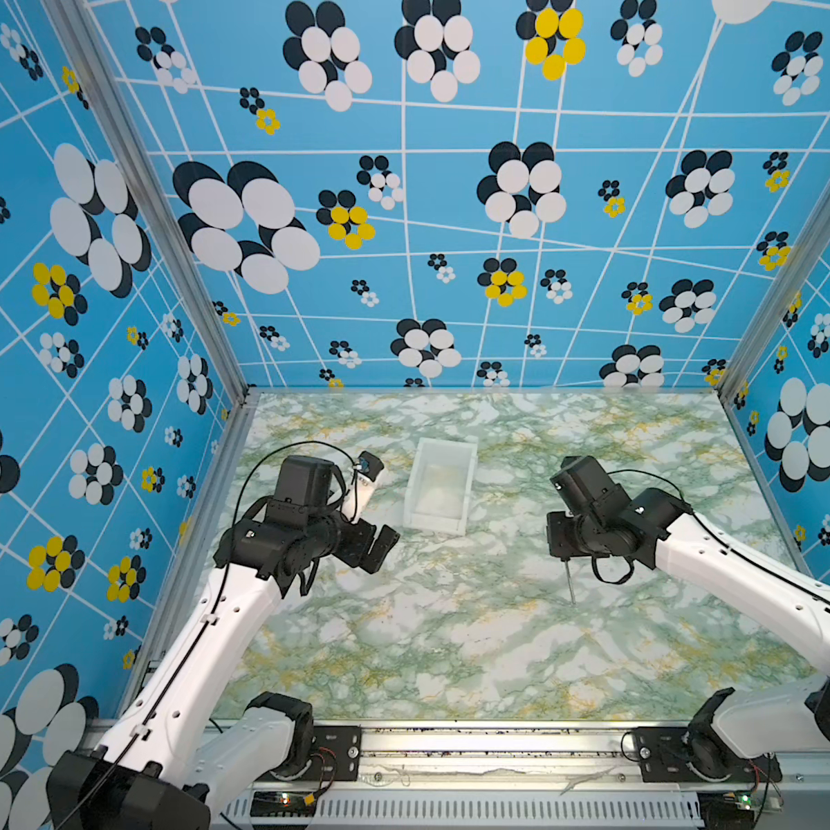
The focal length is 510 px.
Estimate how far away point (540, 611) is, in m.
0.890
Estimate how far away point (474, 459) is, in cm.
101.0
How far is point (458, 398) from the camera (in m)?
1.215
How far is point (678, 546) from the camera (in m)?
0.531
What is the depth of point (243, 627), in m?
0.480
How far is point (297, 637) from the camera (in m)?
0.865
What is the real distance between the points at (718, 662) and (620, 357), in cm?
66.5
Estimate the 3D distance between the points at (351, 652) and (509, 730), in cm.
28.0
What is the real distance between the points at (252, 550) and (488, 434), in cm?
69.4
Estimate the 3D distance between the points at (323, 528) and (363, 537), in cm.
6.8
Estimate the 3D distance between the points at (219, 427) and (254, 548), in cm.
76.9
